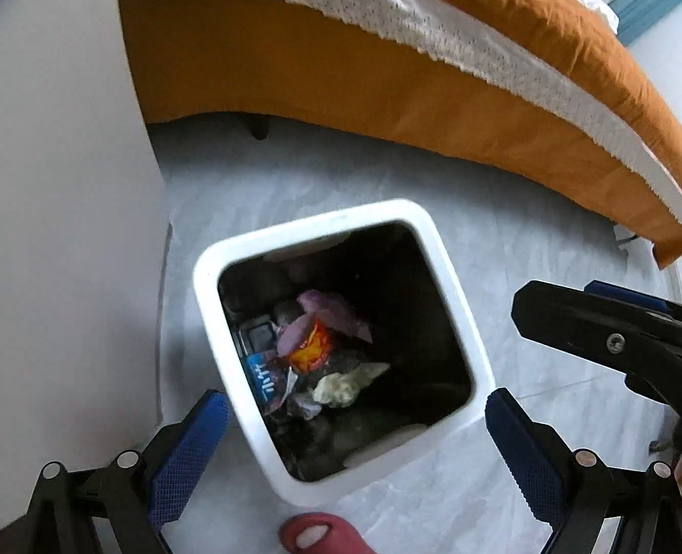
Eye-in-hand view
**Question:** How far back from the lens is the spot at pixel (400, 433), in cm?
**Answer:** 25.6 centimeters or so.

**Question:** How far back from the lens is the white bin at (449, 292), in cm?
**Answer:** 26.5 centimeters or so.

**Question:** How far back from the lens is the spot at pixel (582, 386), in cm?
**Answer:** 65.5 centimeters or so.

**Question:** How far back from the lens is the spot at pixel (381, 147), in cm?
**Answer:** 66.6 centimeters or so.

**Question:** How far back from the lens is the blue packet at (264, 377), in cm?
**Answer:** 41.2 centimeters or so.

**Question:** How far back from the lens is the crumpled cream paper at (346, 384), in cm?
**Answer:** 44.3 centimeters or so.

